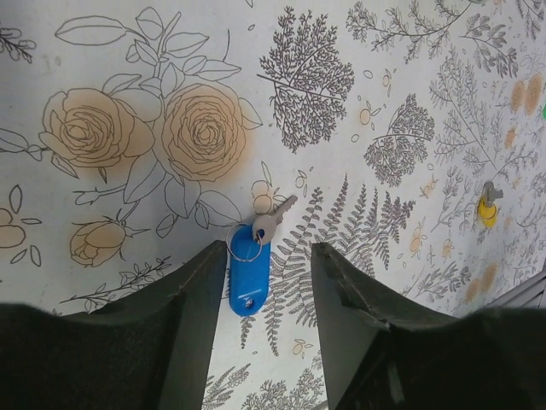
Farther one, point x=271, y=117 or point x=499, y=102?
point x=499, y=102
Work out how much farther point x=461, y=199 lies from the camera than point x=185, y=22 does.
17.1 cm
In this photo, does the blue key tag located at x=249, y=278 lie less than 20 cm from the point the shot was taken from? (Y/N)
Y
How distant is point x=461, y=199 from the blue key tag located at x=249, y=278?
22.3 cm
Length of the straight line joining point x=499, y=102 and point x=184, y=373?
33.1 cm
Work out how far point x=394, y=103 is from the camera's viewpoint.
20.1 cm
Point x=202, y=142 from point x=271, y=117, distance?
3.6 cm
